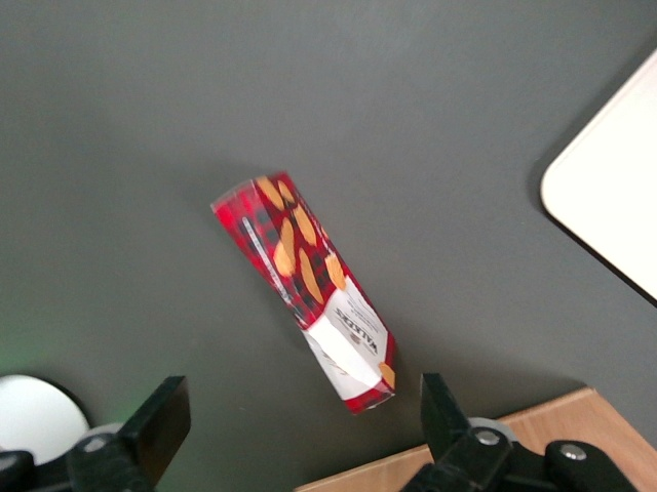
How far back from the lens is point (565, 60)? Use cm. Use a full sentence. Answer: In camera coordinates, point (565, 60) has a depth of 34.4 centimetres.
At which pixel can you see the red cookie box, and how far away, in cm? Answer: (308, 297), 31.6 centimetres
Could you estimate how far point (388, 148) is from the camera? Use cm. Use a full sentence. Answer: Point (388, 148) is at a depth of 37.8 centimetres.
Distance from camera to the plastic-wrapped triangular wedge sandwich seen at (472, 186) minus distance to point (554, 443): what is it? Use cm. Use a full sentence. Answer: I can't find the plastic-wrapped triangular wedge sandwich in this picture.
